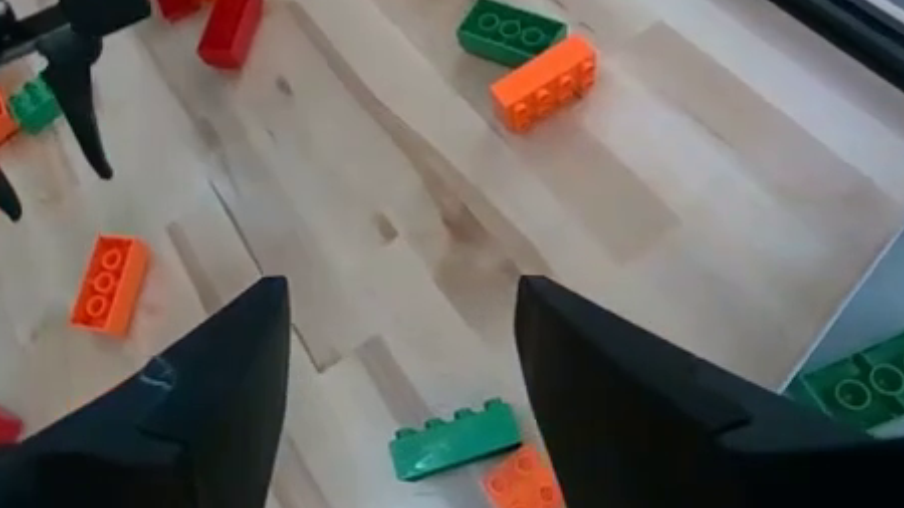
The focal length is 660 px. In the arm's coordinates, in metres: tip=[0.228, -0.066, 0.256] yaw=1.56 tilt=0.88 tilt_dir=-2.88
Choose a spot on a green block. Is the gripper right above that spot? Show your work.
Green block: at (870, 382)
Where the gripper would land: (540, 458)
Gap right in the picture ≈ 0.147 m
Gap up in the picture ≈ 0.024 m
Picture right, in the arm's axes = (cos(yaw), sin(yaw)) = (cos(1.56), sin(1.56)) = (0.011, 1.000)
Picture up, in the arm's axes = (-sin(yaw), cos(yaw)) = (-1.000, 0.011)
Move = gap right · picture right + gap up · picture up = 0.147 · (0.011, 1.000) + 0.024 · (-1.000, 0.011) = (-0.022, 0.147) m
New position = tip + move = (0.228, -0.066) + (-0.022, 0.147) = (0.206, 0.081) m
Length of the move = √((-0.022)² + 0.147²) = 0.149 m
Lined up (within 0.02 m)? 0.149 ≥ 0.02, so no
